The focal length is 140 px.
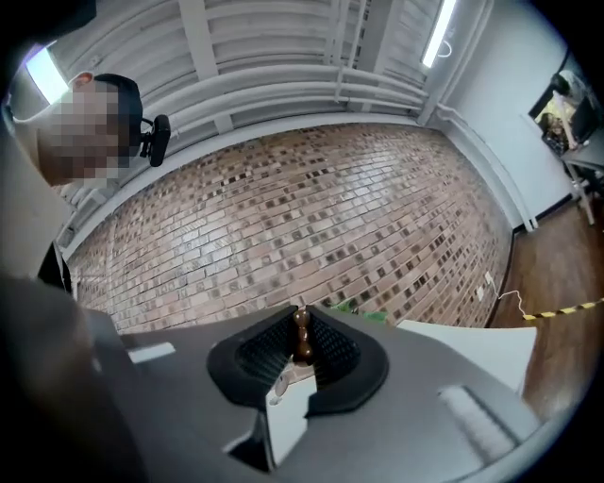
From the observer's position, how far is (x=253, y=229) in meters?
0.735

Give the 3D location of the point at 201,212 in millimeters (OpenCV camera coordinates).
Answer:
(-616, -133, 758)

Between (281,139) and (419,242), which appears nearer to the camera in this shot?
(419,242)

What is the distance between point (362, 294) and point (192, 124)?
1654 mm

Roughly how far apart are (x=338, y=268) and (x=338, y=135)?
1.163 metres

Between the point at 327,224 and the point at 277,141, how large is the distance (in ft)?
2.745

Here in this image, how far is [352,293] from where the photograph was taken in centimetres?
63.6

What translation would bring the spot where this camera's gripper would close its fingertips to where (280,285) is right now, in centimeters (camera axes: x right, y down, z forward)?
(-9.4, 18.4, 53.0)

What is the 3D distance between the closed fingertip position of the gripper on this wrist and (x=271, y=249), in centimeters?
61.1

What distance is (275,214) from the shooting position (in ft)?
2.541

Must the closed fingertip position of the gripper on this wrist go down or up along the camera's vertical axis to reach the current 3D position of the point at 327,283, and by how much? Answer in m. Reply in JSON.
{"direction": "down", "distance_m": 0.180}

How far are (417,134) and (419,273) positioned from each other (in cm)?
194.3

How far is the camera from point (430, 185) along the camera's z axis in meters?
0.973

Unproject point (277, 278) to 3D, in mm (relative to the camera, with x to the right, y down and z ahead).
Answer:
(-116, 208, 648)

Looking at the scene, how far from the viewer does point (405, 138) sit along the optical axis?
49.47 inches

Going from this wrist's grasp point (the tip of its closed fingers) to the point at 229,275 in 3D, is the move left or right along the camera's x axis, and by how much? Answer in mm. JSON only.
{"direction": "left", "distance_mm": 348}

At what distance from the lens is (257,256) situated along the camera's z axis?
0.683 meters

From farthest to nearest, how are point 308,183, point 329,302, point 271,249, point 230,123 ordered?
1. point 230,123
2. point 308,183
3. point 271,249
4. point 329,302

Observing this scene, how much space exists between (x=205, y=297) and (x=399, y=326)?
969 mm

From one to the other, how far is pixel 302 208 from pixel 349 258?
37.6 cm

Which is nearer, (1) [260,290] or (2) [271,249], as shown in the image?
(1) [260,290]

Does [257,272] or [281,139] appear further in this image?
[281,139]

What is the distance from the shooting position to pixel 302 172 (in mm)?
908

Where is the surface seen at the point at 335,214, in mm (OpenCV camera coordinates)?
(188, -114, 794)

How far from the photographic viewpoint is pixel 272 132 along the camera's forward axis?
1.080 meters

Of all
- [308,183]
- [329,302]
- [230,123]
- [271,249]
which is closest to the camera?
[329,302]

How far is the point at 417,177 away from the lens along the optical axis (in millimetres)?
989
